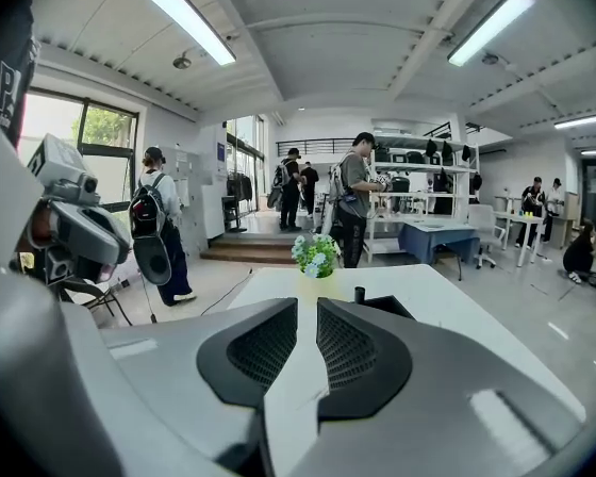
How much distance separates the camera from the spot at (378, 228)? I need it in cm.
310.9cm.
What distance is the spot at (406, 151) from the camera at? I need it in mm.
1902mm.
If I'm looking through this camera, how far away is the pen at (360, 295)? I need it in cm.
23.5cm.
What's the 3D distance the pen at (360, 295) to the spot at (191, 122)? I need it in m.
4.040m.
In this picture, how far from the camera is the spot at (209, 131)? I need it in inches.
120.3in.
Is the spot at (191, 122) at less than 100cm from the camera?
No.
